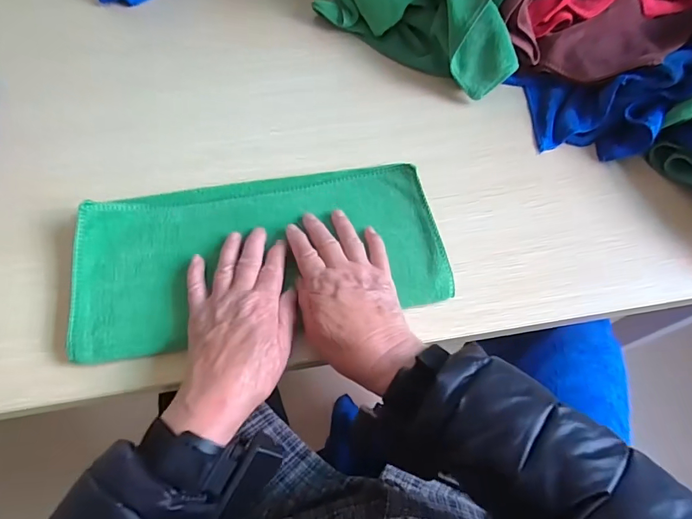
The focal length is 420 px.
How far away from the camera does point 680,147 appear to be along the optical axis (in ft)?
1.512

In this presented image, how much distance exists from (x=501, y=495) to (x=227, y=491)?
0.609 ft

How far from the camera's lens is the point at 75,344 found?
350 mm

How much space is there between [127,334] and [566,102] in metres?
0.532

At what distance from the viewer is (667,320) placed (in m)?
0.860

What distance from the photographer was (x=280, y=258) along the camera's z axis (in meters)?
0.376

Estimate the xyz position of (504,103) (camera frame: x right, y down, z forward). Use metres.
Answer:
(0.196, -0.194, 0.528)

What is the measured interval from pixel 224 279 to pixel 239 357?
77mm

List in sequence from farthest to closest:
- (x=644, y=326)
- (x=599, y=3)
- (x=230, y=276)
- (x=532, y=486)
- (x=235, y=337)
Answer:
(x=644, y=326)
(x=599, y=3)
(x=230, y=276)
(x=235, y=337)
(x=532, y=486)

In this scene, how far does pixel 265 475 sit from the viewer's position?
31.4cm

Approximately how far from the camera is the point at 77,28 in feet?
1.838

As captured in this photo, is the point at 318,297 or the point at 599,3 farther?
the point at 599,3

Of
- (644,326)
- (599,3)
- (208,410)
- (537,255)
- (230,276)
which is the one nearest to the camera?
(208,410)

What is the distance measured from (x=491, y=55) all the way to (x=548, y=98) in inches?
3.64

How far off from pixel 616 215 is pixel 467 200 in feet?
0.501

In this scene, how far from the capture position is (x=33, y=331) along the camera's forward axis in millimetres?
380

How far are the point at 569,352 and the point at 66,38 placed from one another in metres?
0.759

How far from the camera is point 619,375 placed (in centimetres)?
52.6

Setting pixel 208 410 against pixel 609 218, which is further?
pixel 609 218

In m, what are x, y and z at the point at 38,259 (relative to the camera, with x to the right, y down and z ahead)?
(-0.298, 0.000, 0.405)

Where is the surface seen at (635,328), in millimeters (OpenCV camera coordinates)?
(624, 148, 924)

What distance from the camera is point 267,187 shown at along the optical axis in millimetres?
441

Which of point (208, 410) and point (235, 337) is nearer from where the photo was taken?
point (208, 410)
